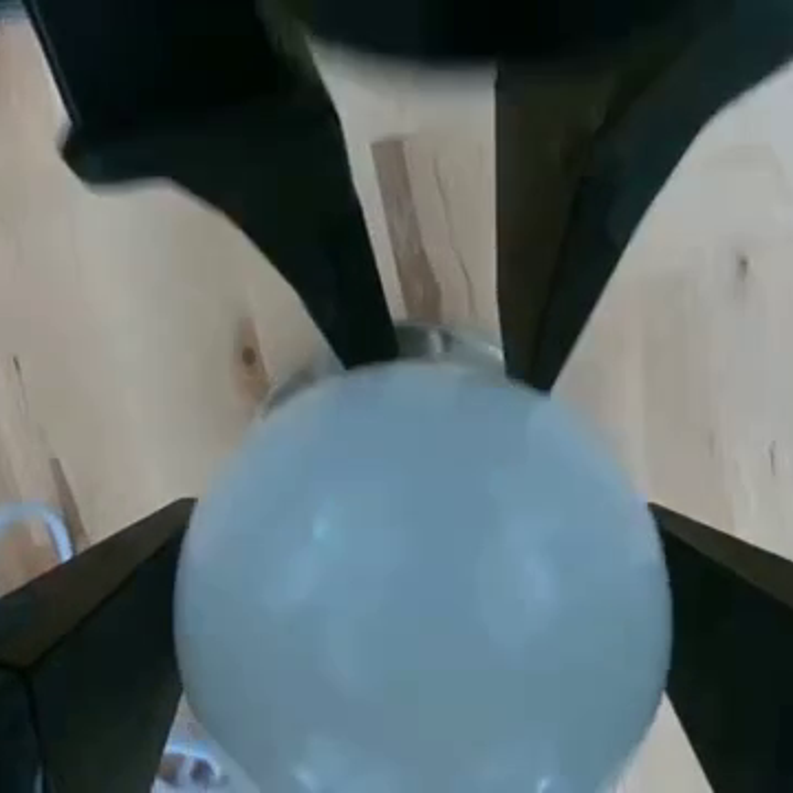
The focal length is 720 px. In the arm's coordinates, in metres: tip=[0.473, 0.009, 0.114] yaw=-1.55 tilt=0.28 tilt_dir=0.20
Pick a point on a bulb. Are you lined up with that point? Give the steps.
Bulb: at (424, 598)
Where the gripper would land: (425, 523)
Gap right in the picture ~ -0.002 m
Gap up in the picture ~ 0.002 m
Picture right, in the arm's axes = (cos(yaw), sin(yaw)) = (cos(-1.55), sin(-1.55)) = (0.021, -1.000)
Picture up, in the arm's axes = (-sin(yaw), cos(yaw)) = (1.000, 0.021)
Move = gap right * picture right + gap up * picture up = -0.002 * (0.021, -1.000) + 0.002 * (1.000, 0.021) = (0.002, 0.002) m
New position = tip + move = (0.473, 0.009) + (0.002, 0.002) = (0.475, 0.011) m
Length of the move = sqrt(0.002**2 + 0.002**2) = 0.003 m
Lined up (within 0.02 m)? 0.003 < 0.02, so yes
